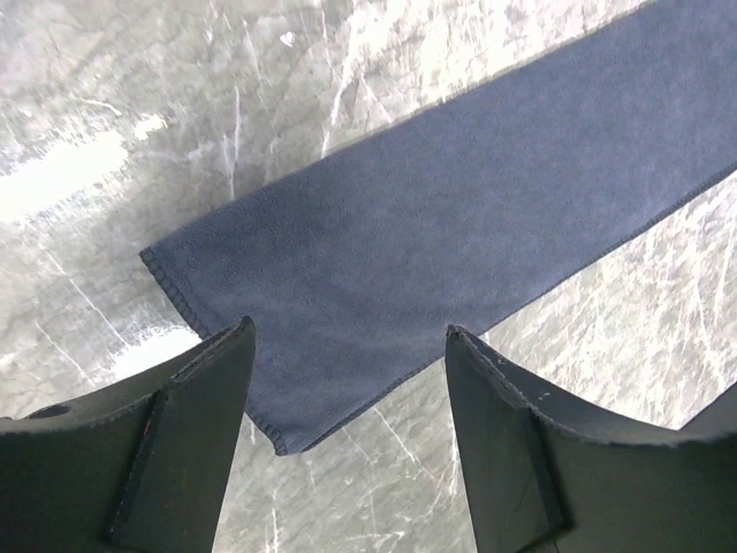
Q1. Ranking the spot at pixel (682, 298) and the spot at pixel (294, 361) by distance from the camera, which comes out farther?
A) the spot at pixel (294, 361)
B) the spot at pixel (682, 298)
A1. B) the spot at pixel (682, 298)

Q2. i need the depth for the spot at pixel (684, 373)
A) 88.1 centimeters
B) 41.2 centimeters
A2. B) 41.2 centimeters

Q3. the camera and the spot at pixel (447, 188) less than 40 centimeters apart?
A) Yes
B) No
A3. A) Yes

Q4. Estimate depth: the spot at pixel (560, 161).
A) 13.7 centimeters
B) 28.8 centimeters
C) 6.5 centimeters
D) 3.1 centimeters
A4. B) 28.8 centimeters

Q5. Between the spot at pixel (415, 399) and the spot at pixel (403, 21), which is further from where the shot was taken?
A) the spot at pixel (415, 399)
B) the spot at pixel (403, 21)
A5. A) the spot at pixel (415, 399)

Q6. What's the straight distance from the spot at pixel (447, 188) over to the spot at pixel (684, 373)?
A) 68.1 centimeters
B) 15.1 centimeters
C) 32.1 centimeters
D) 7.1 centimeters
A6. C) 32.1 centimeters

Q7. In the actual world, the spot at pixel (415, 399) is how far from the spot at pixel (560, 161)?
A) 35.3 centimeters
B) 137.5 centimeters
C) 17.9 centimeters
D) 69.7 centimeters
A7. C) 17.9 centimeters

